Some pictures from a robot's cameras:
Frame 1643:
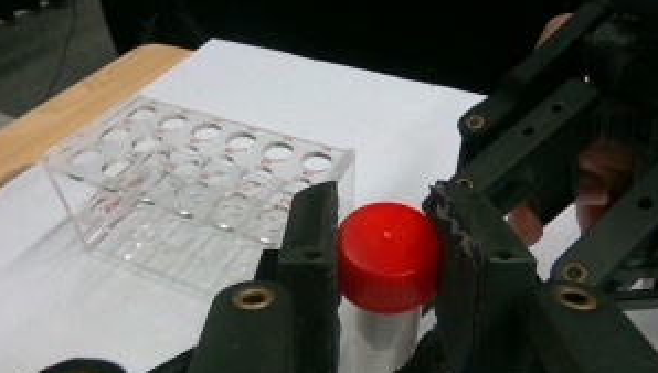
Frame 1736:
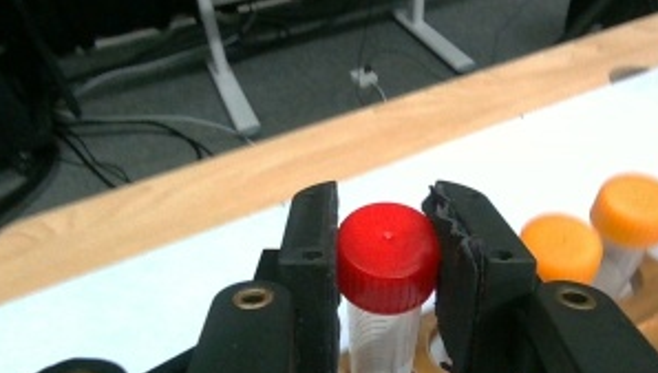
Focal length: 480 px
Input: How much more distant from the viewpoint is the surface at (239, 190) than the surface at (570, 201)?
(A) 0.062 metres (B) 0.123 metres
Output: A
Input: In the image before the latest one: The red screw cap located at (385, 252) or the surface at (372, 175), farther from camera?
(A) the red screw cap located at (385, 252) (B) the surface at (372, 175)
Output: B
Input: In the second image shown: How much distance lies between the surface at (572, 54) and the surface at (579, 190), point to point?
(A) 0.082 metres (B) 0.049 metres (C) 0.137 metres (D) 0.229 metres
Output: D
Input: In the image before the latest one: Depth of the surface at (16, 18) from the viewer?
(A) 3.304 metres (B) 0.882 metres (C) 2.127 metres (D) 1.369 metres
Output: C
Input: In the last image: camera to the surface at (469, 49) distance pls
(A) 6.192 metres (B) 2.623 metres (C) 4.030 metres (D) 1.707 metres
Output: D
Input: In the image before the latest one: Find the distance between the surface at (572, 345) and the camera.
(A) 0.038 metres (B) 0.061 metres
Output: B
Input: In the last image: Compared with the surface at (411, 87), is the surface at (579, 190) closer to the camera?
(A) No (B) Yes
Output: B
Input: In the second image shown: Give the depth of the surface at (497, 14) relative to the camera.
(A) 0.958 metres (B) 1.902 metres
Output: B
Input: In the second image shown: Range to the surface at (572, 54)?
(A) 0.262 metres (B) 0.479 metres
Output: B
